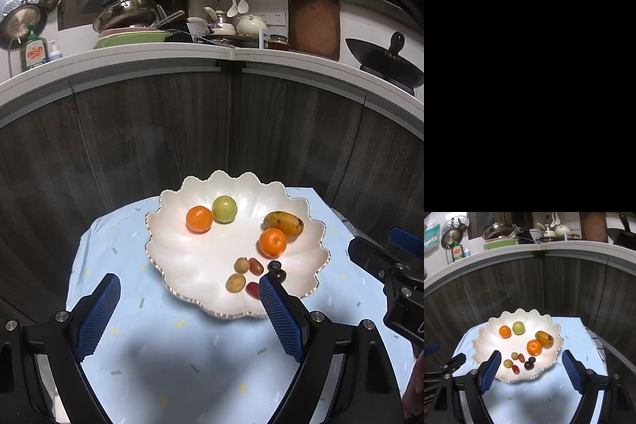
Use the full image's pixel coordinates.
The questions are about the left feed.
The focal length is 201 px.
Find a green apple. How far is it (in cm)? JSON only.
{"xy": [224, 208], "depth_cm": 34.6}
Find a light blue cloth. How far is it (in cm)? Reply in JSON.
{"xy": [178, 365], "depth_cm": 20.3}
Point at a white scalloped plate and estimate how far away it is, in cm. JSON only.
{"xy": [178, 257], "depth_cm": 31.0}
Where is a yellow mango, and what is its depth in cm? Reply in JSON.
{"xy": [283, 223], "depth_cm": 29.6}
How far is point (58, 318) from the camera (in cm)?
6.5
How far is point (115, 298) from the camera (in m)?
0.10
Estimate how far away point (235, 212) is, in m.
0.35
